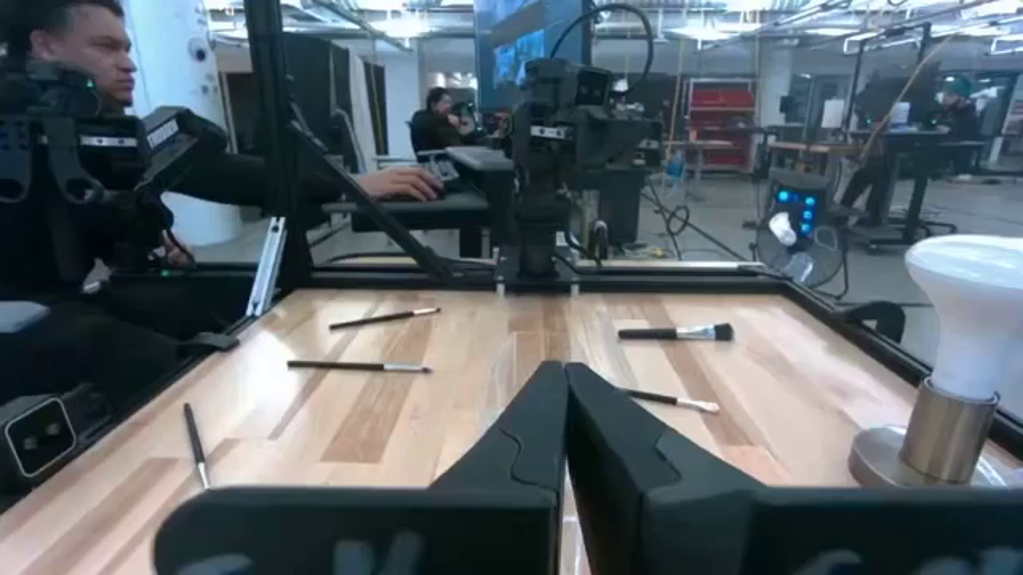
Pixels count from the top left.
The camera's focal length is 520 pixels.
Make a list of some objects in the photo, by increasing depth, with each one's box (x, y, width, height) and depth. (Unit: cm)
- white light bulb: [906, 235, 117, 166]; 29.6 cm
- metal lamp base: [849, 426, 161, 61]; 36.9 cm
- black paintbrush: [619, 323, 115, 19]; 60.6 cm
- large monitor: [854, 64, 86, 64]; 397.9 cm

